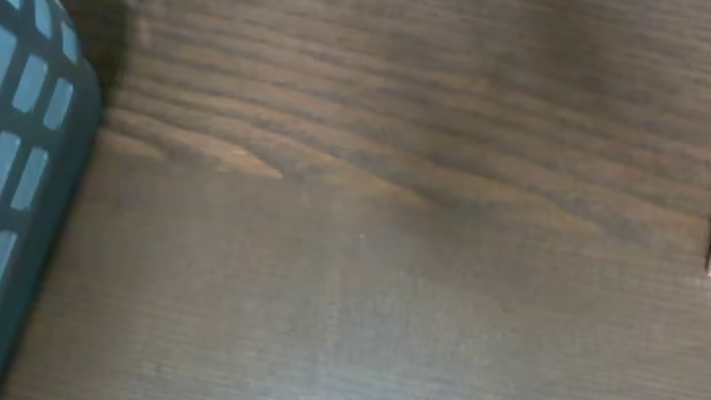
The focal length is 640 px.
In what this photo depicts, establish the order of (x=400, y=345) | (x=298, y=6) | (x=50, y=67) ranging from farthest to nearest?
(x=298, y=6) → (x=400, y=345) → (x=50, y=67)

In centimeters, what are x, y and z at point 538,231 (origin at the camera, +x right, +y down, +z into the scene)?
(9.2, 1.6, 31.1)

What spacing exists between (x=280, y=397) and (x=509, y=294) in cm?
12.2

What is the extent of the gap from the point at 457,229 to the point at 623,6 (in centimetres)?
14.9

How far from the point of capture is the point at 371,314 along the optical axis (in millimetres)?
314

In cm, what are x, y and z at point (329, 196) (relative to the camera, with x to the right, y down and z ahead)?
(-1.2, -0.1, 32.9)

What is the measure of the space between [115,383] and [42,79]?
14.4cm

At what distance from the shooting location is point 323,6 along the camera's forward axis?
0.353m

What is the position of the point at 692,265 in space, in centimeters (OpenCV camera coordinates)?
(16.7, 3.2, 29.6)

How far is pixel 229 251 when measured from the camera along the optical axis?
330mm

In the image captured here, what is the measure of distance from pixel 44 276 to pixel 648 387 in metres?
0.304

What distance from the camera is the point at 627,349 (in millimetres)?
292

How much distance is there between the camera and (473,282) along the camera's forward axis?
1.017ft

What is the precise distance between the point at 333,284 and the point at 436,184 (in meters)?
0.072

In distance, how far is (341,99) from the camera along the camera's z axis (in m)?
0.340

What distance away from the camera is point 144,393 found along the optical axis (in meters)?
0.321

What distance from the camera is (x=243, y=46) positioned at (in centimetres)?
35.3

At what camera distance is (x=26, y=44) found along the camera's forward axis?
265mm

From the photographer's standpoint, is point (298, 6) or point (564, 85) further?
point (298, 6)

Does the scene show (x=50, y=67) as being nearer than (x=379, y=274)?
Yes

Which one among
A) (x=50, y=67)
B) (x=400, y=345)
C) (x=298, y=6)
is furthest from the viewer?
(x=298, y=6)

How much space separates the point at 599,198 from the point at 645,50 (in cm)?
8.4

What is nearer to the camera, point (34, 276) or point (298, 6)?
point (34, 276)
